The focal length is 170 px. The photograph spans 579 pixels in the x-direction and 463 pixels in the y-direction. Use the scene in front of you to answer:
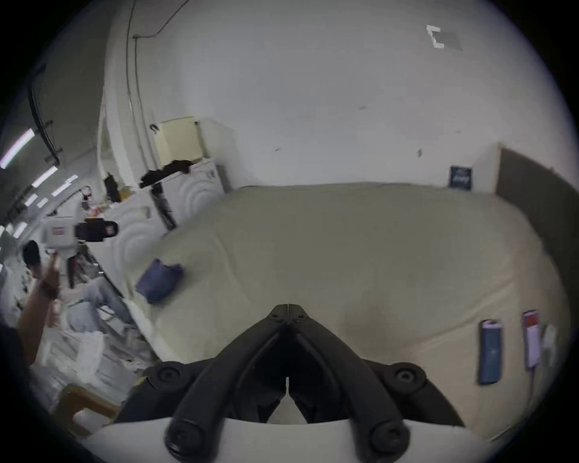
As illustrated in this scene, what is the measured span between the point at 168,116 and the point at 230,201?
165.7 cm

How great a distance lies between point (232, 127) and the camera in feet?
4.092

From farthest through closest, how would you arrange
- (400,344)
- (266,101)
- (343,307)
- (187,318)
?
(266,101), (187,318), (343,307), (400,344)

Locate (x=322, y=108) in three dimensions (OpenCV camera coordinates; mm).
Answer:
(208, -782, 891)

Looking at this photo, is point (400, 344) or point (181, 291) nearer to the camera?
point (400, 344)

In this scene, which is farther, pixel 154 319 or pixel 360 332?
pixel 154 319

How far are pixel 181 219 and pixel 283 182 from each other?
850 millimetres

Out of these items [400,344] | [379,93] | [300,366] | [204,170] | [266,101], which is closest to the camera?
[300,366]

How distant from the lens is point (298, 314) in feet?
0.306

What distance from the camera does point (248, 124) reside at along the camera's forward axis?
1.172m

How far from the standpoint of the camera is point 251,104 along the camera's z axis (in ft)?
3.481

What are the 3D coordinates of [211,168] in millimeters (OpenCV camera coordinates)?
(-692, -564, 1346)

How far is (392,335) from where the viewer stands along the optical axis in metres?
0.256

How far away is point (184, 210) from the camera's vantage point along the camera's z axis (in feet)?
3.800

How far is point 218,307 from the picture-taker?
40.3 centimetres

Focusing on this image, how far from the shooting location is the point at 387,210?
0.638 metres

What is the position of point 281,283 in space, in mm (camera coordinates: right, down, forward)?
(-22, 136, 440)

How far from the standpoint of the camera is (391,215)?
1.984ft

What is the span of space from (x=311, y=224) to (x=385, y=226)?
0.279 m

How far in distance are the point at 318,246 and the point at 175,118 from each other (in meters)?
1.628

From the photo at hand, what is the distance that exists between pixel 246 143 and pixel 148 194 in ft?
2.845

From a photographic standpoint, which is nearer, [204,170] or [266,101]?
[266,101]

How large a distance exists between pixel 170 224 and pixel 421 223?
1.508 metres
